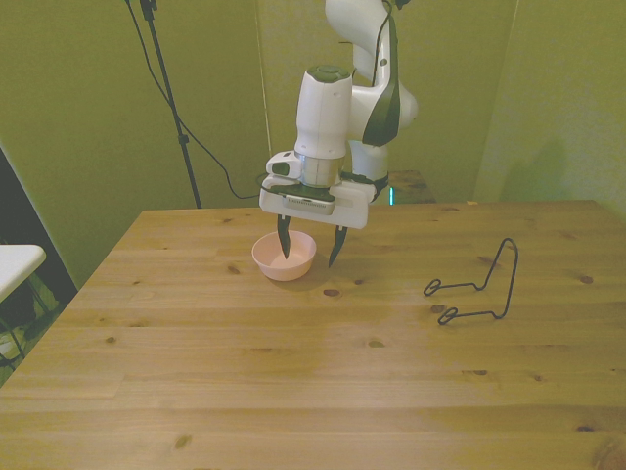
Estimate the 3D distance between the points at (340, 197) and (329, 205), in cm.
2.5
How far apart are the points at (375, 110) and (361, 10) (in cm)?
20.2
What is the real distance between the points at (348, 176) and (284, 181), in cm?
11.1
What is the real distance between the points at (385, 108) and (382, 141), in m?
0.06
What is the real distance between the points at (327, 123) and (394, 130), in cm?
14.3
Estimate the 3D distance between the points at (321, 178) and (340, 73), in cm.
16.1
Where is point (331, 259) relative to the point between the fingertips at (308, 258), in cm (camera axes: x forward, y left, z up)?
-2.4, -4.3, 0.0
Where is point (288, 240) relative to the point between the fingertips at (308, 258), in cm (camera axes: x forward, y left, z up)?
-2.2, 3.9, 3.7
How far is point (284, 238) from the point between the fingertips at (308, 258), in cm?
6.5
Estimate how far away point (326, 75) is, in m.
0.57
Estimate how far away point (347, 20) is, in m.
0.72
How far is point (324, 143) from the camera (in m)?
0.61
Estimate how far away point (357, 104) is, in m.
0.65
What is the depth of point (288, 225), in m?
0.72
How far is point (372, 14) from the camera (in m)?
0.70
